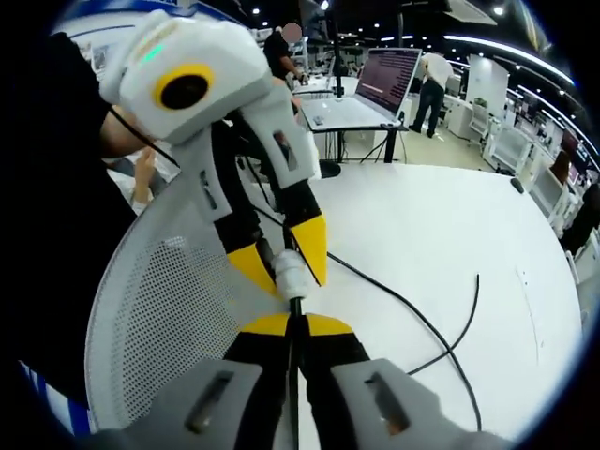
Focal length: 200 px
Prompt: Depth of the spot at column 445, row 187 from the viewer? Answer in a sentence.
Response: The spot at column 445, row 187 is at a depth of 48.7 centimetres.

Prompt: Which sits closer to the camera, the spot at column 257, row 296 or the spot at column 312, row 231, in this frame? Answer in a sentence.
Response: Of the spot at column 257, row 296 and the spot at column 312, row 231, the one in front from the camera's view is the spot at column 312, row 231.

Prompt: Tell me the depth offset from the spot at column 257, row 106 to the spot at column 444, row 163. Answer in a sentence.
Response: Compared with the spot at column 257, row 106, the spot at column 444, row 163 is farther from the lens by 187.7 centimetres.

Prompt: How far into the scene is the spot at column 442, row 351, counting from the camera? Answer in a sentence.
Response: The image puts the spot at column 442, row 351 at a depth of 21.2 centimetres.

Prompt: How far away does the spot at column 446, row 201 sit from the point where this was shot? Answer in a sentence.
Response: The image puts the spot at column 446, row 201 at a depth of 44.4 centimetres.

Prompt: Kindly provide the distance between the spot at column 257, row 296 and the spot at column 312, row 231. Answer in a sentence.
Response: In the real scene, the spot at column 257, row 296 and the spot at column 312, row 231 are separated by 19.9 centimetres, point to point.

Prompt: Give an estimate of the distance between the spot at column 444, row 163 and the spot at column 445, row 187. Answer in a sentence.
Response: A string stretched from the spot at column 444, row 163 to the spot at column 445, row 187 would measure 219.1 centimetres.

